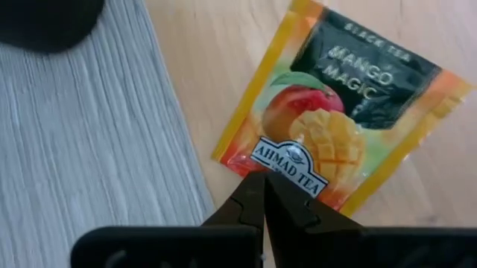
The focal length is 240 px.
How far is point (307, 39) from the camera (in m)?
0.095
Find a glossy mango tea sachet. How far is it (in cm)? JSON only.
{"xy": [346, 100], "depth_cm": 9.2}
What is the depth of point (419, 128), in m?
0.090
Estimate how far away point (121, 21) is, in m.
0.109
